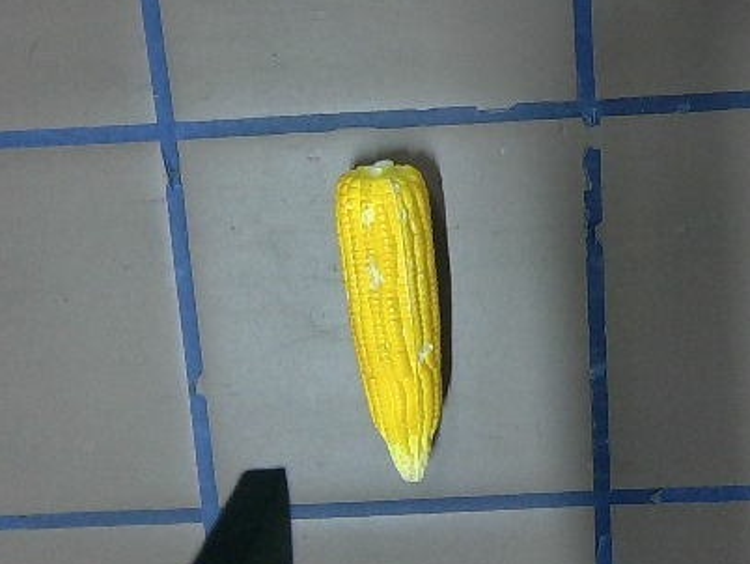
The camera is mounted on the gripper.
the corn near (385, 223) along-axis offset from the gripper tips: 0.291 metres.
sideways alignment to the corn near (385, 223): 0.062 metres left.
